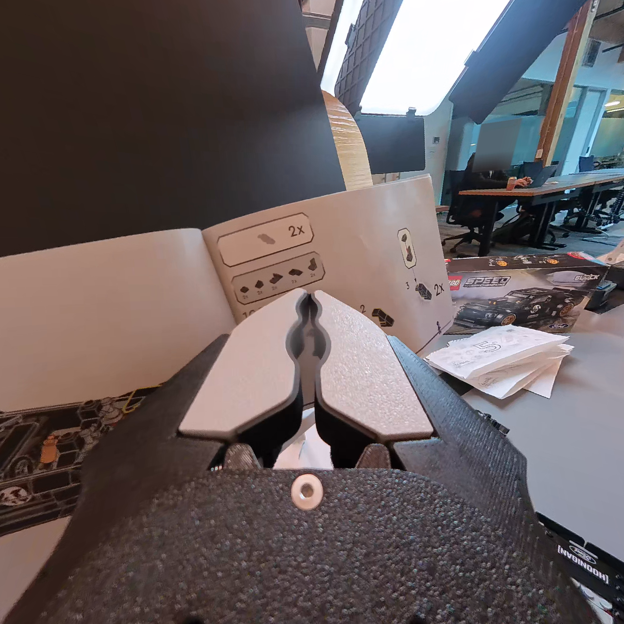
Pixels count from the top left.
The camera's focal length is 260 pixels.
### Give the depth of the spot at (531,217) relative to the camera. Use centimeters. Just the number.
342.1

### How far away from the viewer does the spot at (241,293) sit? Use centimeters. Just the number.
14.9

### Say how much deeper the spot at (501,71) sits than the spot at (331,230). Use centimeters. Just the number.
18.9

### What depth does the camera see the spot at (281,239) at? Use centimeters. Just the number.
14.6

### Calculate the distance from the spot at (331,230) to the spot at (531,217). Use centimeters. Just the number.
449.3

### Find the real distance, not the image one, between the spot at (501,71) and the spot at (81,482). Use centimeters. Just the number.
56.4

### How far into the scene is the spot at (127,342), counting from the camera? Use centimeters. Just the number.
10.8

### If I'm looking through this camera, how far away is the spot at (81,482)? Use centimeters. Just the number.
9.3

